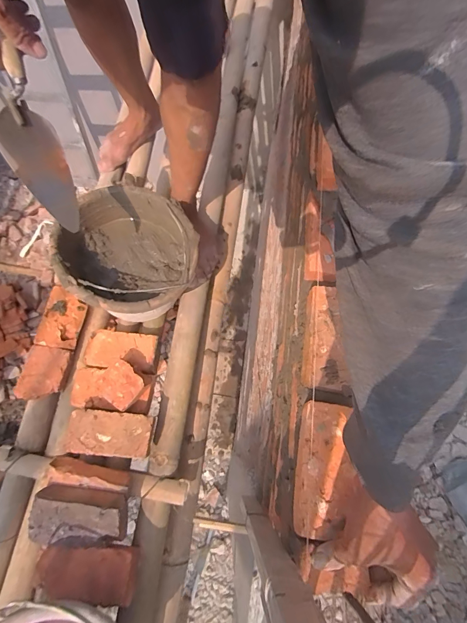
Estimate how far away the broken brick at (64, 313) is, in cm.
73.8
